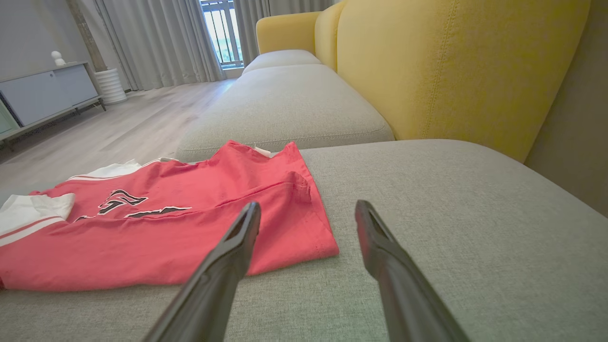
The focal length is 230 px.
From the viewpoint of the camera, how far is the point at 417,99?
508mm

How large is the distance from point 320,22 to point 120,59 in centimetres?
292.1

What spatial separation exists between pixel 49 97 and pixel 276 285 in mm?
2793

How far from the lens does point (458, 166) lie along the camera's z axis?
0.321 meters

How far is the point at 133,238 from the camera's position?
0.218 m

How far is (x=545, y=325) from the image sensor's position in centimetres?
14.7

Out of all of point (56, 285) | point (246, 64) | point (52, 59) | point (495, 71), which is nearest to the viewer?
point (56, 285)

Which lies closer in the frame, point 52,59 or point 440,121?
point 440,121

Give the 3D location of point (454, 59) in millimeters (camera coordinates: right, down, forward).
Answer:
(283, -246, 428)

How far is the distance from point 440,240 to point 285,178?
0.155 meters

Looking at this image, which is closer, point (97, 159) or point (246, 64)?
point (97, 159)

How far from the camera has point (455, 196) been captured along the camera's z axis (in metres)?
0.260

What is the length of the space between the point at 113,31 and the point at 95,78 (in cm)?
113.0

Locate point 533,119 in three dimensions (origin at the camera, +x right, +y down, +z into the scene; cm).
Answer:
(50.3, -15.4, 49.1)

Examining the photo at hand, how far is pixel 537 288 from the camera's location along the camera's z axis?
0.167 meters

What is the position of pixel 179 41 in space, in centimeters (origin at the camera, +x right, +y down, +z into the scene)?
(-166.1, -198.5, 305.7)

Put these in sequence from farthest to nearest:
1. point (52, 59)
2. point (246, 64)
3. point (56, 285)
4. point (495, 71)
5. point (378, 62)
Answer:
point (246, 64) > point (52, 59) > point (378, 62) > point (495, 71) > point (56, 285)

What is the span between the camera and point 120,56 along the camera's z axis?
3.055m

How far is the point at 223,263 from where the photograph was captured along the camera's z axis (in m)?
0.074

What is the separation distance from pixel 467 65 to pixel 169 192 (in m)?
0.550

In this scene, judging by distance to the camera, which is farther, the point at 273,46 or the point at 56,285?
the point at 273,46

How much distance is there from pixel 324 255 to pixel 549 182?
1.128 ft

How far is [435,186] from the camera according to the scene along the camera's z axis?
27.8cm
